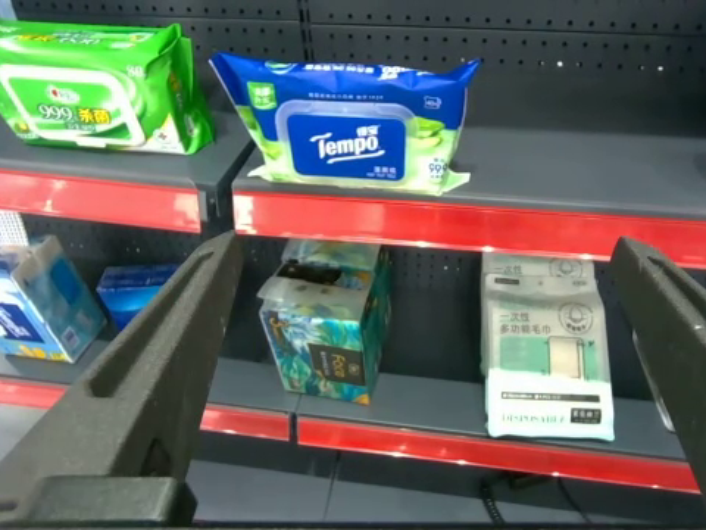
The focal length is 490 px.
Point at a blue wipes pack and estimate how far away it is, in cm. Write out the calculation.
Position in the image: (353, 124)
Opposite edges: (243, 121), (460, 127)
Span in the image = √((460 - 243)² + (127 - 121)²) = 217 px
Actual span ≈ 18.0 cm
Distance = focal length · actual span / span in the image = 490 · 18.0 / 217 = 40.6 cm
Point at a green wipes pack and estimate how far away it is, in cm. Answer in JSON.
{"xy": [88, 86], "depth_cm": 41.5}
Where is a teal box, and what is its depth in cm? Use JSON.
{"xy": [16, 287], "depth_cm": 65.0}
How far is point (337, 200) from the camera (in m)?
0.419
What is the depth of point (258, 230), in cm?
44.0
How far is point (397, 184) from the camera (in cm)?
41.5
